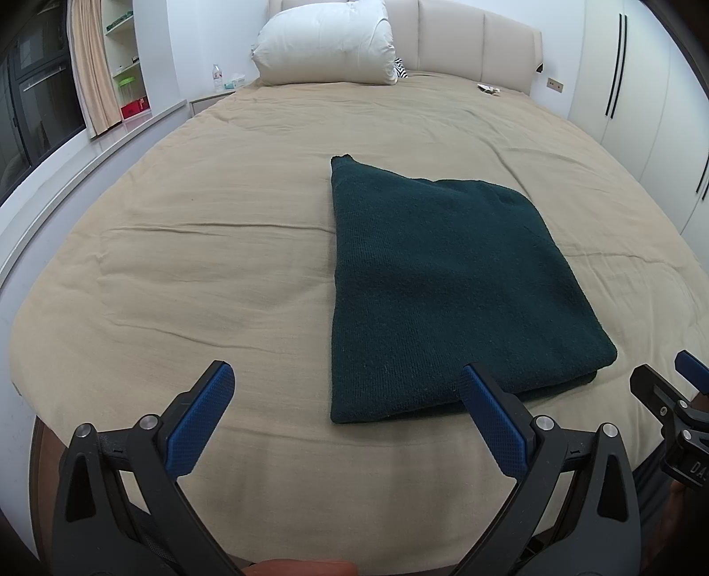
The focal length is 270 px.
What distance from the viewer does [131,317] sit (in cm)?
16.1

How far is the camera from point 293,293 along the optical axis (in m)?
0.179

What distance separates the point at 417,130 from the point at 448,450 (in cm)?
48.2

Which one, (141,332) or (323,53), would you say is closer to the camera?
(141,332)

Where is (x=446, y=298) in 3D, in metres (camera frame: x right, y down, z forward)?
(0.065, 0.008, 0.172)

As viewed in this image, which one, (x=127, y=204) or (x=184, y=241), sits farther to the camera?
(x=127, y=204)

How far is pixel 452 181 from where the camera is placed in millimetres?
272

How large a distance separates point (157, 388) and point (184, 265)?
0.347 feet

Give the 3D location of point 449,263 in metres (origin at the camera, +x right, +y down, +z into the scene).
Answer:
(0.074, -0.017, 0.191)

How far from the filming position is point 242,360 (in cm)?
14.6

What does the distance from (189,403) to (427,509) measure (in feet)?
0.376

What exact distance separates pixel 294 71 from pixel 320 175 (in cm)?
92.6

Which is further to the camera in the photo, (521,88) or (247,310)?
(521,88)

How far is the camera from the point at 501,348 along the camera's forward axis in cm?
14.6

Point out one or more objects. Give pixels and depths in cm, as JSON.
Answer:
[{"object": "folded green garment", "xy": [443, 283], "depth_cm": 17.9}]

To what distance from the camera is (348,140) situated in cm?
37.1

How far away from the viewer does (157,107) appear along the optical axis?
1153 millimetres

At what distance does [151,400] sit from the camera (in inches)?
4.82
